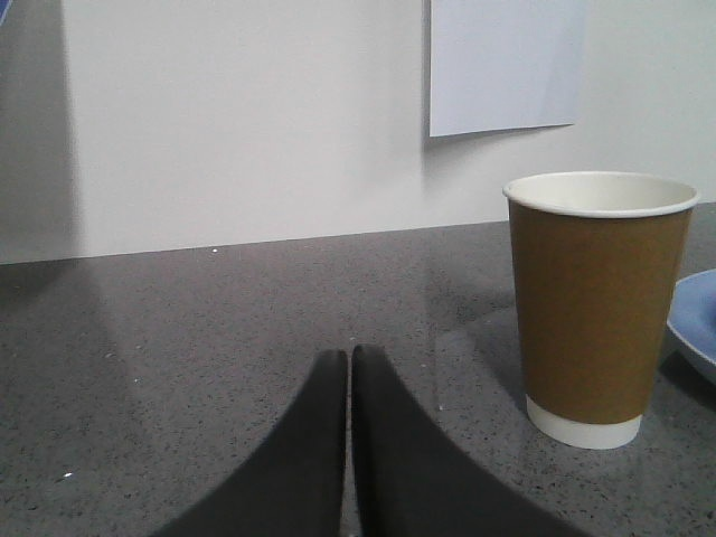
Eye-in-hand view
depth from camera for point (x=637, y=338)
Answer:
The camera is 10.3 inches from point (x=637, y=338).
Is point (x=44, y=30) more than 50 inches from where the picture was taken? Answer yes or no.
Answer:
no
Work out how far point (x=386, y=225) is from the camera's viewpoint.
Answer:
27.1 inches, roughly.
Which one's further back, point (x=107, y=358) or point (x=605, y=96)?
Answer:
That would be point (x=605, y=96).
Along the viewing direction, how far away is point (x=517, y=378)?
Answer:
Its depth is about 14.1 inches.
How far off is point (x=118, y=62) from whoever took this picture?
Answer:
Maybe 23.7 inches.
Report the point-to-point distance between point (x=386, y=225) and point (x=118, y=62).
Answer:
Roughly 14.0 inches.
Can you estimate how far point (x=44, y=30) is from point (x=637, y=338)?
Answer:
My estimate is 24.4 inches.
